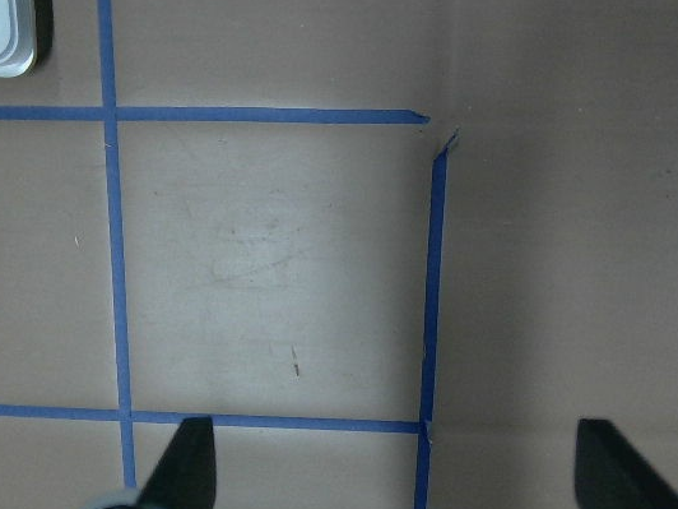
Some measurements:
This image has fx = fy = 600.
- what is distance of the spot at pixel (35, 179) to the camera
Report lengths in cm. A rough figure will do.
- about 44 cm
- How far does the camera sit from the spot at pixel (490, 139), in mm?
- about 420 mm
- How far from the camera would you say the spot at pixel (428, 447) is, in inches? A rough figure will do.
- about 19 in
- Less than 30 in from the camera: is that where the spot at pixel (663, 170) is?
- yep
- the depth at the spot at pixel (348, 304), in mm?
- about 454 mm
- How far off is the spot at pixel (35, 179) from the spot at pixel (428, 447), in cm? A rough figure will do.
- about 36 cm
